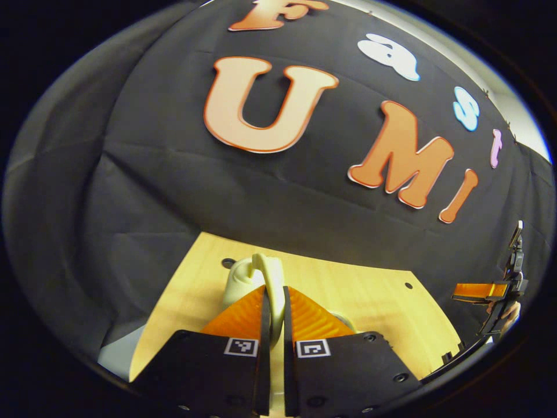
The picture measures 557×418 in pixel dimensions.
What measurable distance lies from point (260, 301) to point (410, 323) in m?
0.764

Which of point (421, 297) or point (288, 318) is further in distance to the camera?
point (421, 297)

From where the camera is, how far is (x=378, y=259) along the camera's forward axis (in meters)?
0.738

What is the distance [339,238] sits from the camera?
0.663 meters

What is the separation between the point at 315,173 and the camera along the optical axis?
517 millimetres

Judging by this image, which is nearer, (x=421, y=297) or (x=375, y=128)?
(x=375, y=128)

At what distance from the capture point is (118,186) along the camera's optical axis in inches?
18.60

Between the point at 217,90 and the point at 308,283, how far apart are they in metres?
0.749

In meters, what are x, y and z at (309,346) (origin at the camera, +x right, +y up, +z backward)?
(0.014, -0.070, -0.060)

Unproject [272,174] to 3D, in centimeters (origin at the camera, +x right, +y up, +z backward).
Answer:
(-1.7, 11.2, -52.2)

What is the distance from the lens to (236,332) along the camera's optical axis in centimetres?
7.4

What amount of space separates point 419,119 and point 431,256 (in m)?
0.822

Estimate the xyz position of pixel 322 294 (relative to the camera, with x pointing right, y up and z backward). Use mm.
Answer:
(154, -339, -573)

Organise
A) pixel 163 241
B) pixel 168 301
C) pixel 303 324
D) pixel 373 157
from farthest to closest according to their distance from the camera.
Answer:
pixel 163 241 > pixel 373 157 > pixel 168 301 > pixel 303 324

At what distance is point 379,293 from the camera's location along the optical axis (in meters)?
0.623

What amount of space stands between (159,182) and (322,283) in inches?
27.90

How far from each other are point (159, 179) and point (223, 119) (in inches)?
11.92

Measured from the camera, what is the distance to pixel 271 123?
1.422ft

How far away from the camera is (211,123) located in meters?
0.431

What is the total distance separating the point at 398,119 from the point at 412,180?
24.0 centimetres

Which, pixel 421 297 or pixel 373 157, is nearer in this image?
pixel 373 157

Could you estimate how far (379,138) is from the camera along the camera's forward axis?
0.439 metres

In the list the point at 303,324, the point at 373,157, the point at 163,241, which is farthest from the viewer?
the point at 163,241
